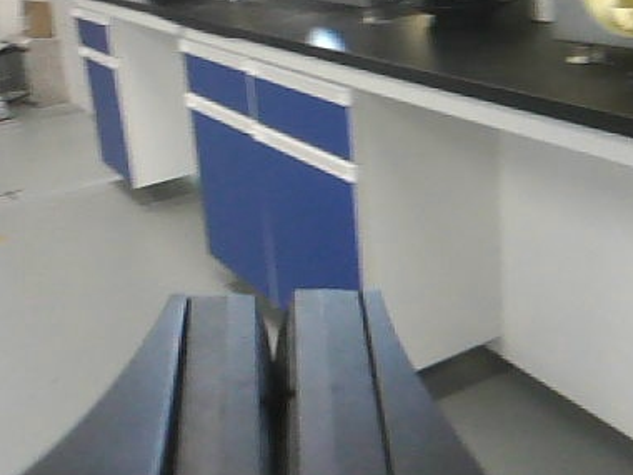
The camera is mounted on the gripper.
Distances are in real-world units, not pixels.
| point-to-point distance the spot at 195,444–the spot at 560,402 | 168cm |
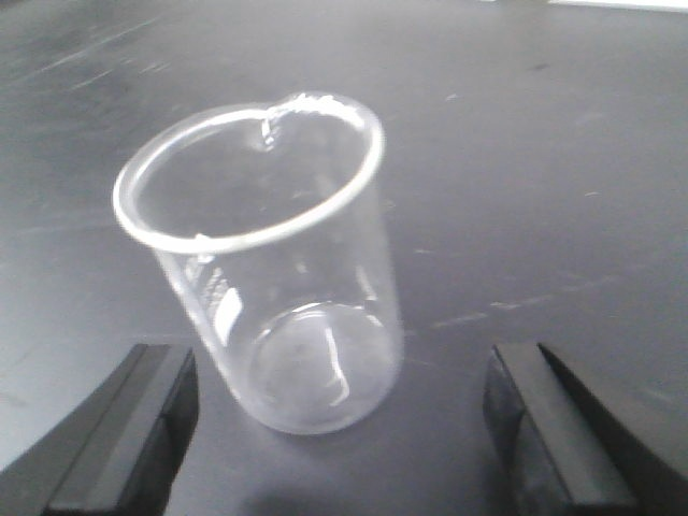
| point-to-point distance the spot at 233,200–the spot at 310,353 | 5cm |
